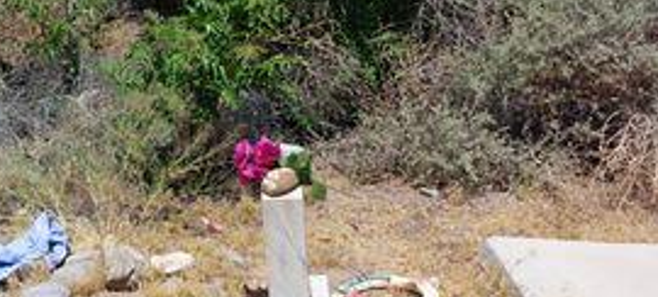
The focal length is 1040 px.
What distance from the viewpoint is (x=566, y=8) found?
5063 millimetres

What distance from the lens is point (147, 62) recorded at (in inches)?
177

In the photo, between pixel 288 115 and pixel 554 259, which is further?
pixel 288 115

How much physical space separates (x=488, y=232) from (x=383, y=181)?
68 centimetres

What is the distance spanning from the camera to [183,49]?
14.3 feet

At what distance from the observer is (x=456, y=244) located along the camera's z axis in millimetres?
4226

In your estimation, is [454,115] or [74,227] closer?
[74,227]

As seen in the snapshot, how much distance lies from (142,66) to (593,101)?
2.15 m

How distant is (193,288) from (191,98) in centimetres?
109

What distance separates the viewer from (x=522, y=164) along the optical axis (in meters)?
4.88

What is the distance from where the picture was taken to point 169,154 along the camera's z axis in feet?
14.7

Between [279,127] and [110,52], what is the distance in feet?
3.40

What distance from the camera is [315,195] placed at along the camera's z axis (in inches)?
175

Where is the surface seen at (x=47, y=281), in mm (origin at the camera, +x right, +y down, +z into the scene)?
(-980, 462, 3532)

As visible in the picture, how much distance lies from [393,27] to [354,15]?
23 cm

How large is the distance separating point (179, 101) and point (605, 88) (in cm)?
203

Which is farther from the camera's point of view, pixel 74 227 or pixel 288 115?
pixel 288 115

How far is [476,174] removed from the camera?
4.82 m

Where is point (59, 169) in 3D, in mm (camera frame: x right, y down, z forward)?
(-1125, 85, 4262)

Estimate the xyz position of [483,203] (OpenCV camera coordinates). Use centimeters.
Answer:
(68, 25, 472)

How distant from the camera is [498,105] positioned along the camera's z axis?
5.14 meters
